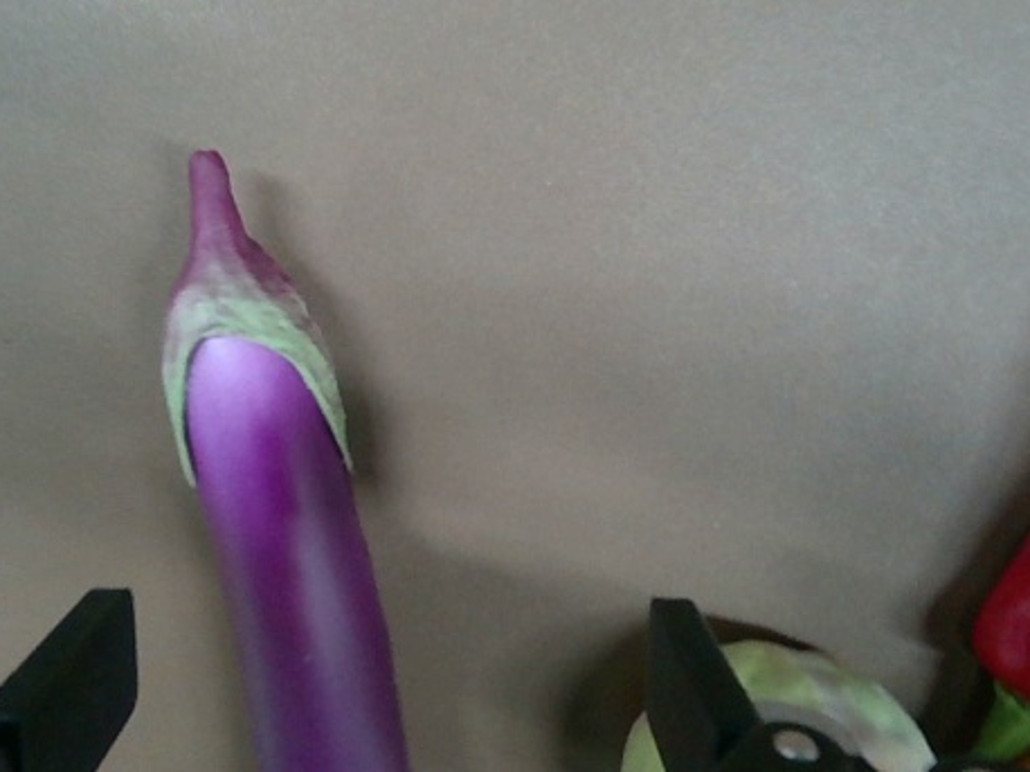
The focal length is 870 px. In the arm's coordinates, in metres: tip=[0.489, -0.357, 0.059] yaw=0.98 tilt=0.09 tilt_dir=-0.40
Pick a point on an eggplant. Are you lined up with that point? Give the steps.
Eggplant: at (284, 512)
Going straight down, the gripper lands at: (404, 506)
Gap right in the image ≈ -0.025 m
Gap up in the image ≈ 0.014 m
Image right, in the arm's axes = (cos(yaw), sin(yaw)) = (cos(0.98), sin(0.98)) = (0.557, 0.830)
Image up, in the arm's axes = (-sin(yaw), cos(yaw)) = (-0.830, 0.557)
Move = gap right · image right + gap up · image up = -0.025 · (0.557, 0.830) + 0.014 · (-0.830, 0.557) = (-0.026, -0.013) m
Goal = tip + move = (0.489, -0.357) + (-0.026, -0.013) = (0.463, -0.370) m
Length of the move = √((-0.026)² + (-0.013)²) = 0.029 m
Lined up (within 0.02 m)? 0.029 ≥ 0.02, so no
